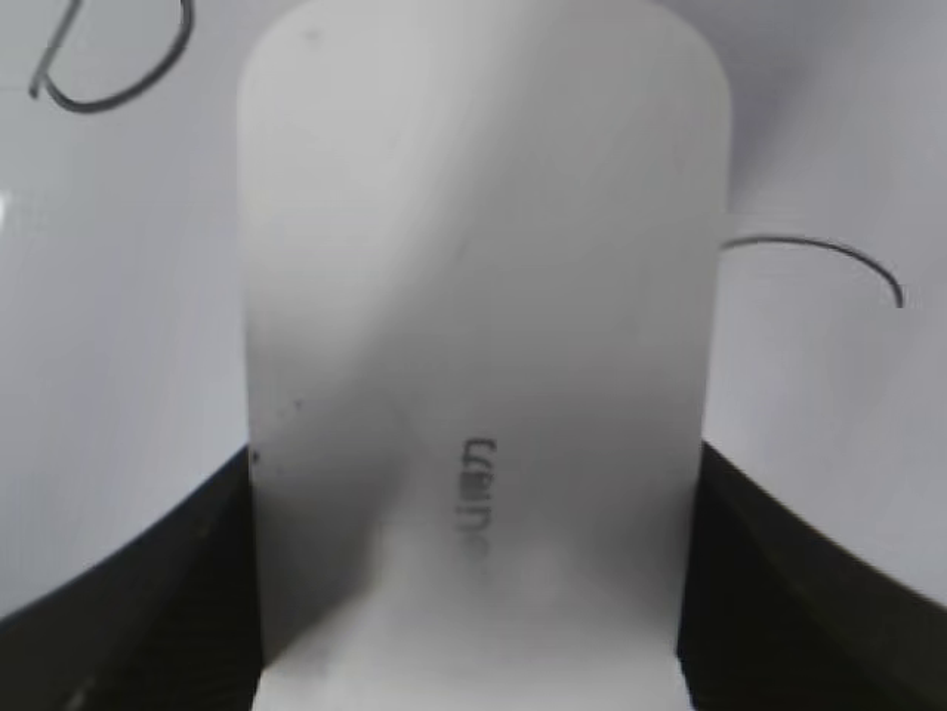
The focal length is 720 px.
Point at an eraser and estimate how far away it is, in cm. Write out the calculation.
Pixel: (474, 295)
Edge pixels: (247, 355), (708, 355)
Apparent size = 708 − 247 = 461 px
Actual size ≈ 6.2 cm
Distance = focal length × actual size ÷ apparent size = 720 × 6.2 ÷ 461 = 9.7 cm
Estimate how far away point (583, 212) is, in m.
0.095
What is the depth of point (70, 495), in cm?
23.8
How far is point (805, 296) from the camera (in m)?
0.211
